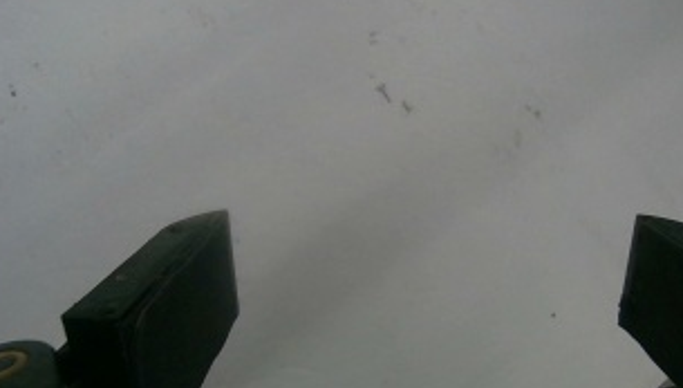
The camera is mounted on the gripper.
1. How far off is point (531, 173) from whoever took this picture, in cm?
18.5cm from the camera.
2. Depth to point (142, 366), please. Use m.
Maybe 0.066m.
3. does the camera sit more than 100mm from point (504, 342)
Yes
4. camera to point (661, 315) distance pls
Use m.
0.081m or so.
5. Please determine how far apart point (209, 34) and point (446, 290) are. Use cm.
About 12.6cm.
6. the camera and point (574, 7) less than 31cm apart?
Yes
